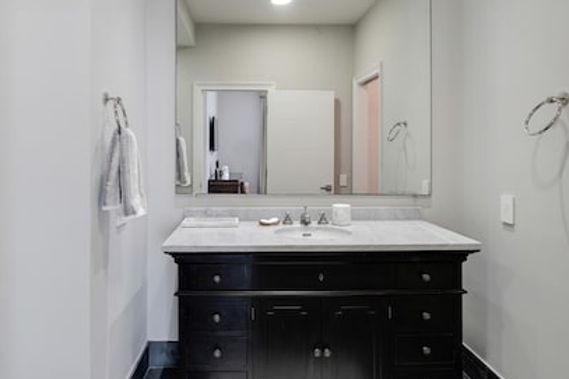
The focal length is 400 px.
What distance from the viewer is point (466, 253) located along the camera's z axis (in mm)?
1908

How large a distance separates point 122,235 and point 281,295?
0.79 m

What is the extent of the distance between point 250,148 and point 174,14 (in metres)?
0.91

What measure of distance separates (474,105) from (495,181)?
1.48ft

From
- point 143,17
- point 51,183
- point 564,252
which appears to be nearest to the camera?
point 51,183

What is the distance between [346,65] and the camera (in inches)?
92.5

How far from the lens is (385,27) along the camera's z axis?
2345 mm

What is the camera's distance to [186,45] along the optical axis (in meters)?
2.25

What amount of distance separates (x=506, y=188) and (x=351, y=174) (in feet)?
2.55

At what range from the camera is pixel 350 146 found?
240cm

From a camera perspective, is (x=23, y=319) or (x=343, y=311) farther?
(x=343, y=311)

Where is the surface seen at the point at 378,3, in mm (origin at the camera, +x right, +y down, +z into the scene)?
(553, -1112, 2336)

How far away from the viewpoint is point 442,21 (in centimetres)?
238

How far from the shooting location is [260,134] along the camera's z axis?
233cm

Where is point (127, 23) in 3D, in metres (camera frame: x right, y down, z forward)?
(-0.77, -0.81, 1.83)

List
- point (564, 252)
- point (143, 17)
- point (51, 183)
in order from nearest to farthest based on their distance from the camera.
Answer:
point (51, 183)
point (564, 252)
point (143, 17)

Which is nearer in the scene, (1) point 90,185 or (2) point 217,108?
(1) point 90,185

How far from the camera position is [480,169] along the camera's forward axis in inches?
88.5

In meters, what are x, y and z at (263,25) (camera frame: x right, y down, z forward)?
(-0.13, -0.97, 2.29)

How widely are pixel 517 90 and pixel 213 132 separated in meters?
1.56

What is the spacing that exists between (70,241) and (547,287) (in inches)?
76.1

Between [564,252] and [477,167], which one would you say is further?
[477,167]

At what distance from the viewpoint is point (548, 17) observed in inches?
67.4
